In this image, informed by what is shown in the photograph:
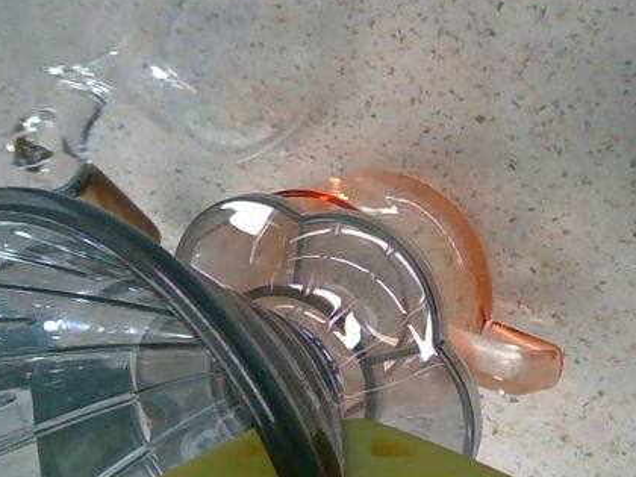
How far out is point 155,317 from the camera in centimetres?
13.3

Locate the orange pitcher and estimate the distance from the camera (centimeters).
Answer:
(444,240), 24.6 centimeters

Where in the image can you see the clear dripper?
(67, 376)

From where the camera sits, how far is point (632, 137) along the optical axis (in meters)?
0.227

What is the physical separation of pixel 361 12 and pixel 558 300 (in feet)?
0.508

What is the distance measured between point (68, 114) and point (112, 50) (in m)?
0.140

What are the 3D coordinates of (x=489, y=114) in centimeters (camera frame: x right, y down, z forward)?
(7.3, -5.2, 24.8)

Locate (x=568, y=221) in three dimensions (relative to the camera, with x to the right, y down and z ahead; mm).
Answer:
(100, -7, 235)

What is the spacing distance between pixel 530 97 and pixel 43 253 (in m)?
0.199

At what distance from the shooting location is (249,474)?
0.239 feet

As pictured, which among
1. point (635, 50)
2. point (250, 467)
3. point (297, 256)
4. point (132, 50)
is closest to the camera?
point (250, 467)

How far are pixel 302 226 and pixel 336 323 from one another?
2.7 cm

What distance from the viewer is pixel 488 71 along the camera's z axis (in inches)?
9.81

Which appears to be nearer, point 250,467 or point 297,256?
point 250,467

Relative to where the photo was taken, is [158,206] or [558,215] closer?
[558,215]

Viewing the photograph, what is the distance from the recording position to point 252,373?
7.0 centimetres

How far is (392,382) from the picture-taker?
152 millimetres

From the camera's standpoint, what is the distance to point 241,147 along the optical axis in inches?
11.70

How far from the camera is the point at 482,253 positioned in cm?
24.5
